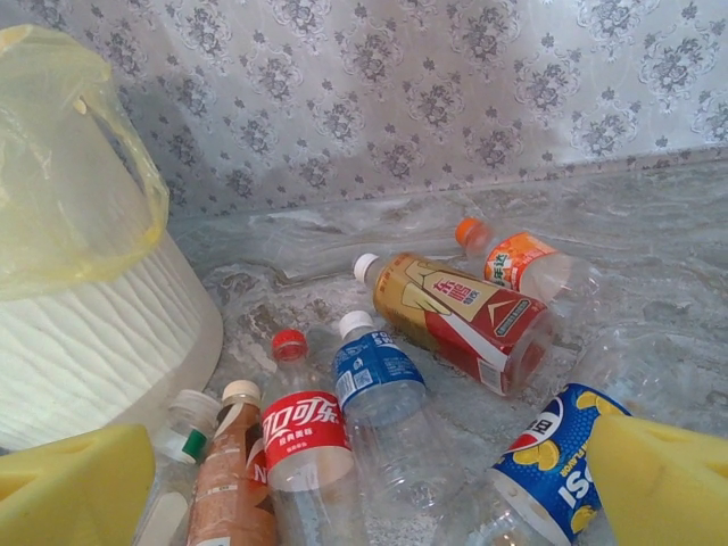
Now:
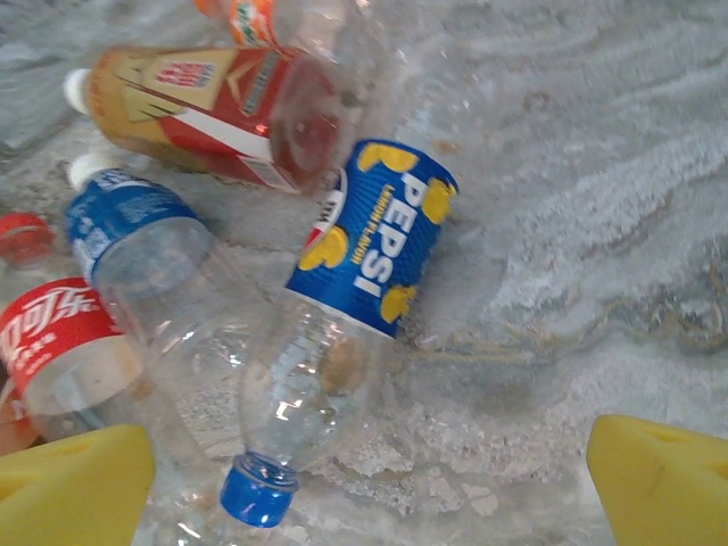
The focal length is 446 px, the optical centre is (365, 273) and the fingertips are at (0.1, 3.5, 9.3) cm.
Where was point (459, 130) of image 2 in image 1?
[644, 397]
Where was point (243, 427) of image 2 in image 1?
out of view
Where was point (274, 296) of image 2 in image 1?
[465, 468]
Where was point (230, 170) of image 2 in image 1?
[457, 359]
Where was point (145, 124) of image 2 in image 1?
[413, 310]
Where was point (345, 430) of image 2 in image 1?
out of view
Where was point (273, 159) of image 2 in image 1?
[504, 370]
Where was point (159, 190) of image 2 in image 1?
[405, 355]
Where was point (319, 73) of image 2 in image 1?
[549, 321]
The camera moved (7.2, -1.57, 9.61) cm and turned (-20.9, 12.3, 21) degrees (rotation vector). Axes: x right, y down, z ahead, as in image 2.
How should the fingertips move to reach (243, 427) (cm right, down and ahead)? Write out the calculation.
In image 1: out of view, so can't triangulate
Depth ≈ 19.3 cm
Right of the camera = (x − centre x) × depth / focal length = (243 − 365) × 19.3 / 446 = -5.3 cm
Down from the camera = (y − centre y) × depth / focal length = (427 − 273) × 19.3 / 446 = 6.7 cm
Offset = (right, down, depth) − fingertips = (-5.3, 6.7, 19.3) − (0.1, 3.5, 9.3) = (-5.4, 3.2, 10.0) cm
Is that point where the fingertips would close? no
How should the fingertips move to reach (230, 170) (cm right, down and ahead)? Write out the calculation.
In image 1: (457, 359)
Lens distortion: small
Without the rotation = (457, 359) rotated by (20.9, -12.3, -21) degrees = (356, 177)
Disparity in x = 356 − 230 = 126 px
Pixels from centre = 356 − 365 = -9 px
Depth = (focal length × move right − pixels from centre × move ahead) / disparity = (446 × 7.2 − (-9) × 9.61) / 126 = (3211.2 − (-86.49)) / 126 = 3297.69 / 126 = 26.2 cm
Right of the camera = (x − centre x) × depth / focal length = (230 − 365) × 26.2 / 446 = -7.9 cm
Down from the camera = (y − centre y) × depth / focal length = (170 − 273) × 26.2 / 446 = -6.1 cm
Offset = (right, down, depth) − fingertips = (-7.9, -6.1, 26.2) − (0.1, 3.5, 9.3) = (-8.0, -9.6, 16.9) cm
Is that point where the fingertips would close? no
